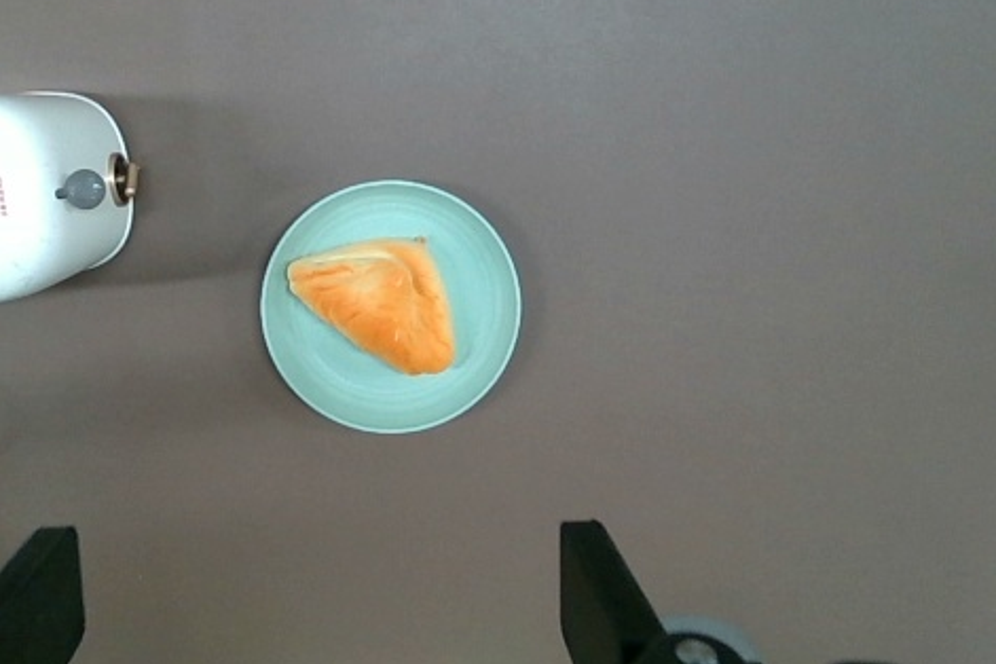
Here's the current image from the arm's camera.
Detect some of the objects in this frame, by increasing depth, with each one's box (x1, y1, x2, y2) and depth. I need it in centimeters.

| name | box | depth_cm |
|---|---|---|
| triangular bread pastry | [288, 239, 455, 374] | 60.3 |
| light green plate | [260, 180, 520, 434] | 64.8 |

